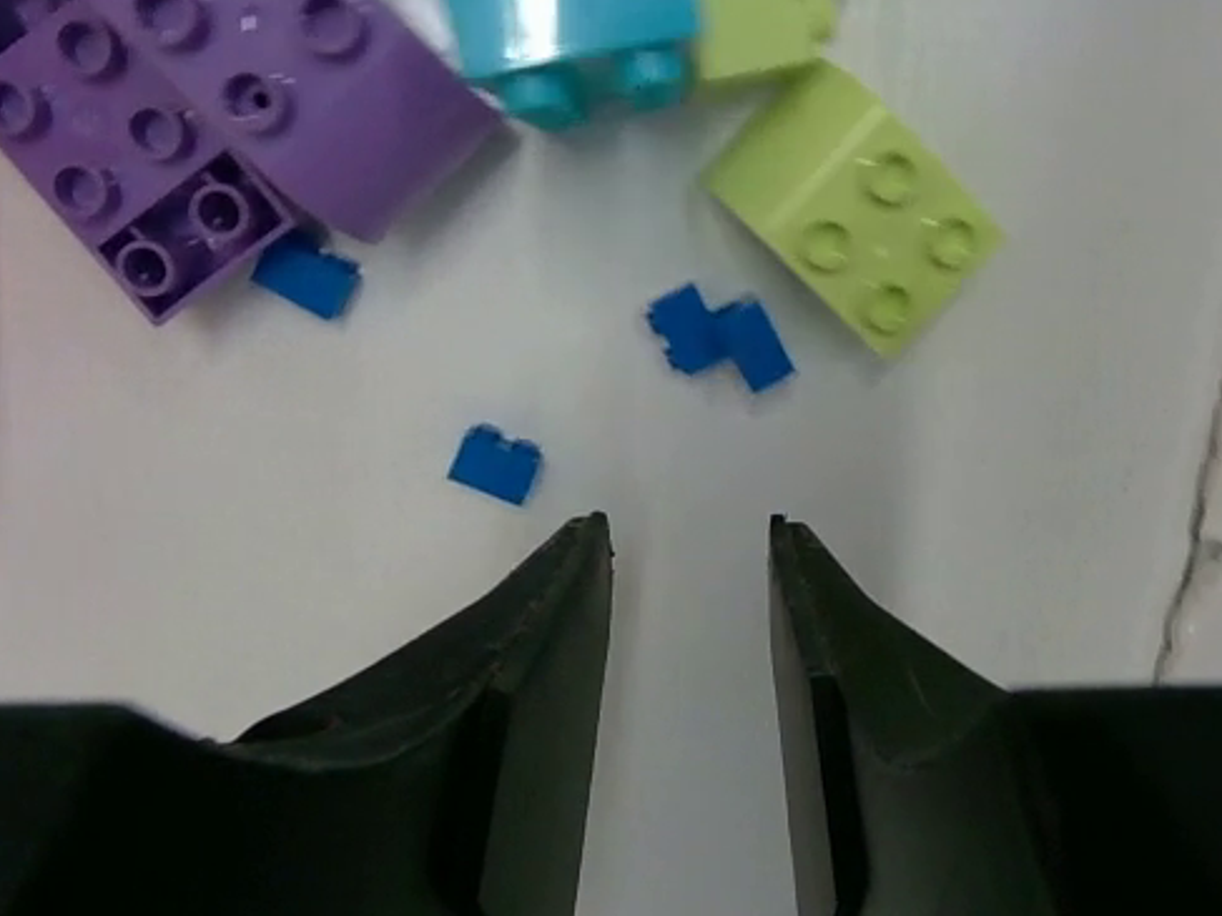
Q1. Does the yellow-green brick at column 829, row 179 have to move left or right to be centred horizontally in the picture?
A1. left

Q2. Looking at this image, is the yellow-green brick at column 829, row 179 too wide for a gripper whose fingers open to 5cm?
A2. nope

